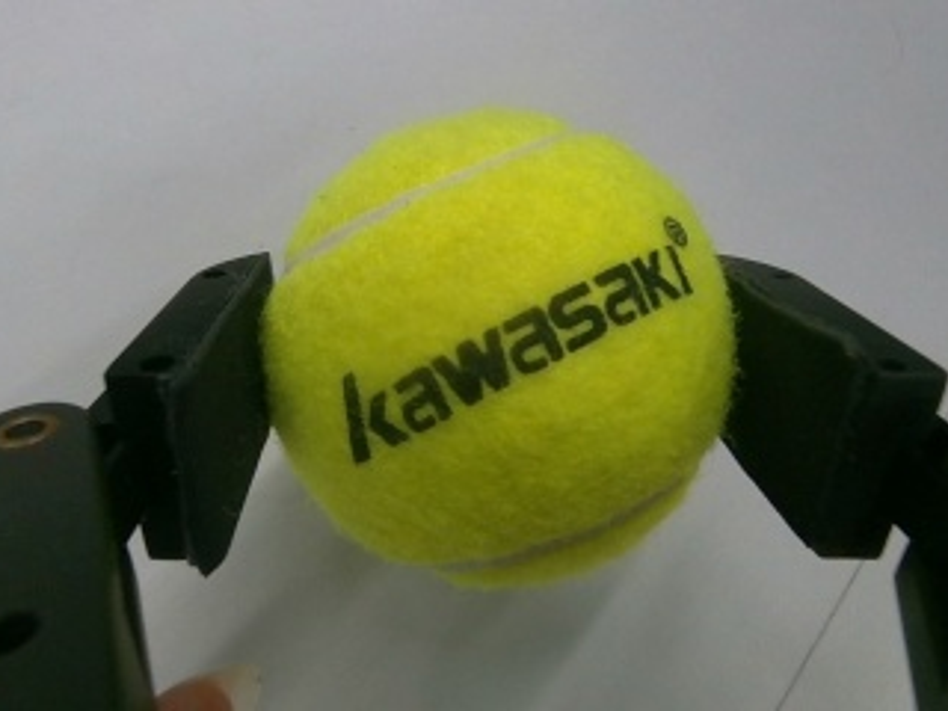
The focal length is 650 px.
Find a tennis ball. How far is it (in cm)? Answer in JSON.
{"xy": [502, 342], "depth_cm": 7.6}
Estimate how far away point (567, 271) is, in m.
0.08
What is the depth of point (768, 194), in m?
0.19
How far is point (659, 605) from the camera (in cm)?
13.1
